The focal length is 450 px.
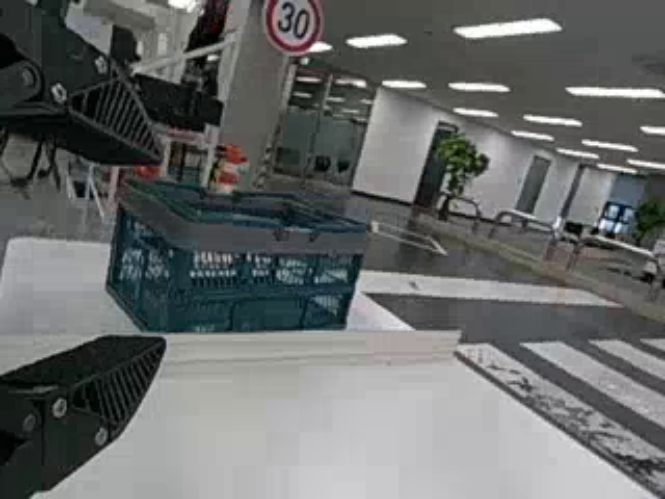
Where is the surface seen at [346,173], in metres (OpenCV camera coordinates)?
(0.256, -1.492, 8.891)

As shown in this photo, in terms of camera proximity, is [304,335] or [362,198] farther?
[362,198]

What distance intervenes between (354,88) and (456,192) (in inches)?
110.80

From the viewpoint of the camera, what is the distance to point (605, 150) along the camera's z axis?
31.924ft

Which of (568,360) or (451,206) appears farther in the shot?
(451,206)

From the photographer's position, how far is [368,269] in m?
4.251

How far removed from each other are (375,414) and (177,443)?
217mm

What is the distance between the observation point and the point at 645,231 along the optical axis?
1019.9 cm

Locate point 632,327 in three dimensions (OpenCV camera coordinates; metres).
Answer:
(3.101, 0.807, 4.764)

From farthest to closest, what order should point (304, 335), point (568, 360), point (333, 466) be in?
point (568, 360)
point (304, 335)
point (333, 466)

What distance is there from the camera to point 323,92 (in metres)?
8.403

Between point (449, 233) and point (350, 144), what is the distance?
8.376 ft

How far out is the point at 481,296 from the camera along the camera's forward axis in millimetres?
4361

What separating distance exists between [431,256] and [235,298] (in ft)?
17.467

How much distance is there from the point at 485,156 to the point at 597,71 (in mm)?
3111

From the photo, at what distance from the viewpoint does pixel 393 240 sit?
612.8 cm

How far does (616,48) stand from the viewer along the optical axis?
4.792m

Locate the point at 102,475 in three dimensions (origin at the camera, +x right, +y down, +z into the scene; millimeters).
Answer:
(-166, 164, 319)

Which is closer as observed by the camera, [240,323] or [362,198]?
[240,323]

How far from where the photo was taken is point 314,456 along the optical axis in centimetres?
40.6

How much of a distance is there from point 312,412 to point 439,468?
13.4cm

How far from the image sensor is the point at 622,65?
5.233 metres

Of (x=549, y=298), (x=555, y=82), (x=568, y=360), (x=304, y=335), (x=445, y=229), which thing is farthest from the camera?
(x=445, y=229)
